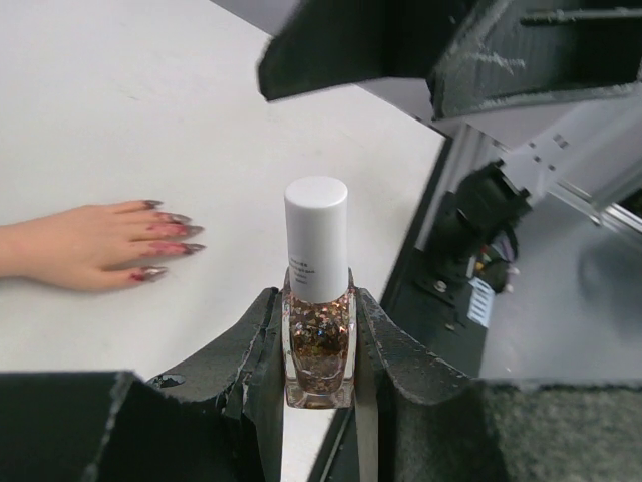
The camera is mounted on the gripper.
Q: Physically speaking, which is wider, the white cap near [315, 195] or the bottle?
A: bottle
Q: For reaching the white cap near [315, 195], does the bottle go up or down in the picture?
A: up
